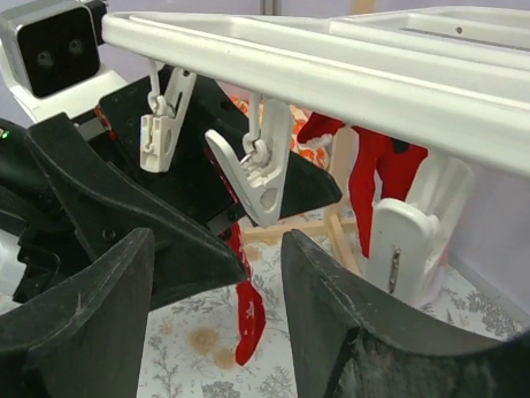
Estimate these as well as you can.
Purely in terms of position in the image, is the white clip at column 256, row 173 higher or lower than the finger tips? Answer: higher
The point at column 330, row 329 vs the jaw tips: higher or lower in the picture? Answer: lower
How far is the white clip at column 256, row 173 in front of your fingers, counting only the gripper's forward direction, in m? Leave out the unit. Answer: 0.073
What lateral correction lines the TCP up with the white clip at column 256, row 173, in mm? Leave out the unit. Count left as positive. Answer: -18
